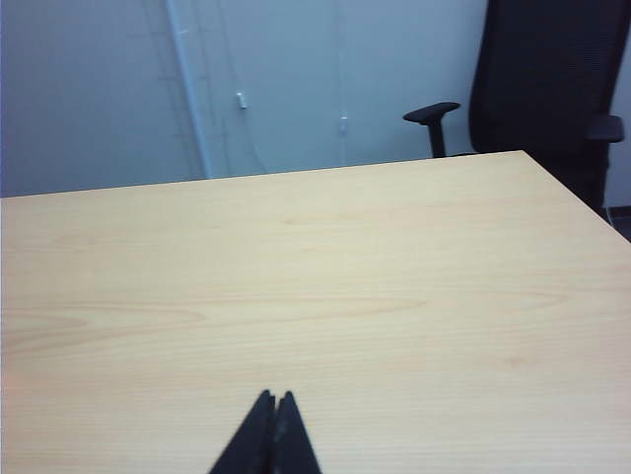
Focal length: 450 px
the black office chair @ (547,89) camera depth = 1.341 m.
the point at (7,184) camera depth = 1.968 m.
the point at (362,32) camera depth = 1.605 m.
